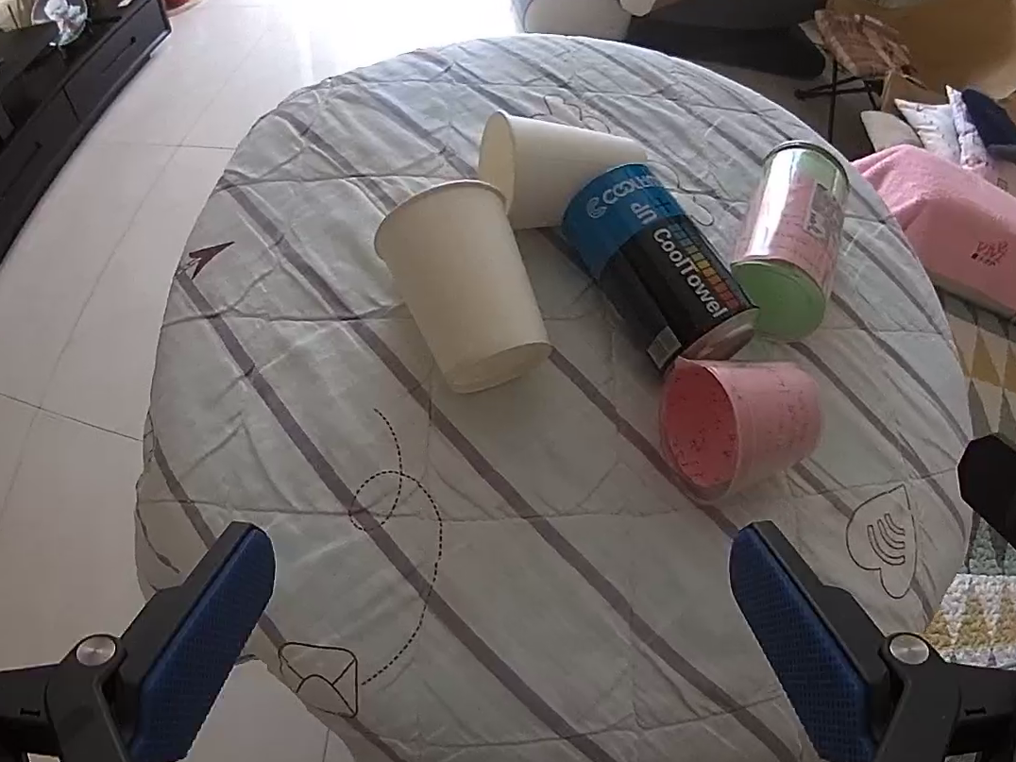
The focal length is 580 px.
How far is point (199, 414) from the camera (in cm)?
27.7
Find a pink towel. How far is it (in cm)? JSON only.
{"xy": [974, 237], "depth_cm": 71.5}
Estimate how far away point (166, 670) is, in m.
0.07
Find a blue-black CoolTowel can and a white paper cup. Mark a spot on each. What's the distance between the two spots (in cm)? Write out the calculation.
Blue-black CoolTowel can: at (629, 228), depth ≈ 29.2 cm
White paper cup: at (450, 250), depth ≈ 26.7 cm
Offset in the image plane ≈ 9.2 cm
Depth offset = 29.2 - 26.7 = 2.5 cm
Distance = √(offset in the image plane² + depth offset²) = √(9.2² + 2.5²) = 9.5 cm
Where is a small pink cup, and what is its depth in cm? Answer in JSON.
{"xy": [734, 425], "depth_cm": 23.7}
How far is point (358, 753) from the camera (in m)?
0.23
